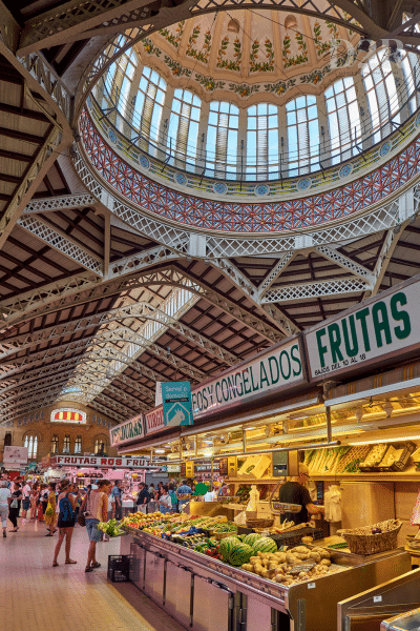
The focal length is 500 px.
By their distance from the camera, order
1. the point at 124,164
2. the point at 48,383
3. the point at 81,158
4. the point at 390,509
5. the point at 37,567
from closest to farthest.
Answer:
1. the point at 390,509
2. the point at 37,567
3. the point at 81,158
4. the point at 124,164
5. the point at 48,383

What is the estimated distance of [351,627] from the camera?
323cm

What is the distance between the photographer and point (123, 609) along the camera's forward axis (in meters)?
6.48

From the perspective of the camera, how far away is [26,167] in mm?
9016

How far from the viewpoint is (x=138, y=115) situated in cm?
1692

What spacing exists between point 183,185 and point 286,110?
17.0 feet

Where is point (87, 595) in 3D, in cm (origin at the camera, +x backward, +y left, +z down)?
(-709, 174, 398)

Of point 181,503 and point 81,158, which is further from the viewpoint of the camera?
point 181,503

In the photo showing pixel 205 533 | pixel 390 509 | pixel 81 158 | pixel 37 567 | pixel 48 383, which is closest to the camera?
pixel 390 509

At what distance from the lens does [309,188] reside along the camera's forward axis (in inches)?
674

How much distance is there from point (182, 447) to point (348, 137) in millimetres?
12541

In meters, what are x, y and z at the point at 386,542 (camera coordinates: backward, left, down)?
(-4.28, -1.52, 1.94)

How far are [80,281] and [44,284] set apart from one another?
1.20 metres

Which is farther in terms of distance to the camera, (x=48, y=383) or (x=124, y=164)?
(x=48, y=383)

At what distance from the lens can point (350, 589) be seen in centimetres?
378

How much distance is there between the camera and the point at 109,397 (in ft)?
149

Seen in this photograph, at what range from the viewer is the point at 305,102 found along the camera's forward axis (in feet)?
60.2

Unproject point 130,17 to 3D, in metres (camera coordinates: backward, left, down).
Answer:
(-5.73, 0.91, -3.43)

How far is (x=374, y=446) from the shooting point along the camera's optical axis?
605 cm

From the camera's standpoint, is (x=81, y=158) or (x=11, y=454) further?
(x=11, y=454)

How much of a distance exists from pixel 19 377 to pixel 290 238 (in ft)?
61.2

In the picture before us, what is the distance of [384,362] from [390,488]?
7.55 feet

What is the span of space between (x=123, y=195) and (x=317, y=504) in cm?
1039
